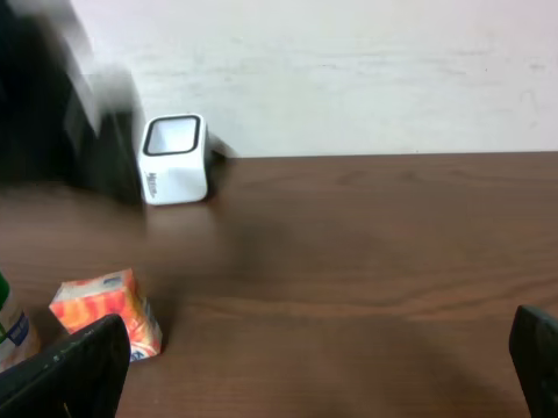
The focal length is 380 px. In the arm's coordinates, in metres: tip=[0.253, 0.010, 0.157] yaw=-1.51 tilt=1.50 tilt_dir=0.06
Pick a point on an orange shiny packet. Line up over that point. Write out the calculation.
Orange shiny packet: pixel (93, 297)
Spot straight below the gripper: below the picture
Error right in the picture ≈ -0.157 m
Error up in the picture ≈ 0.126 m
Picture right, in the arm's axes = (cos(yaw), sin(yaw)) = (cos(-1.51), sin(-1.51)) = (0.061, -0.998)
Picture up, in the arm's axes = (-sin(yaw), cos(yaw)) = (0.998, 0.061)
Move = error right · picture right + error up · picture up = -0.157 · (0.061, -0.998) + 0.126 · (0.998, 0.061) = (0.116, 0.164) m
Target = tip + move = (0.253, 0.010) + (0.116, 0.164) = (0.369, 0.174) m
Length of the move = √(0.116² + 0.164²) = 0.201 m
Lined up already (within 0.02 m)? 0.201 ≥ 0.02, so no
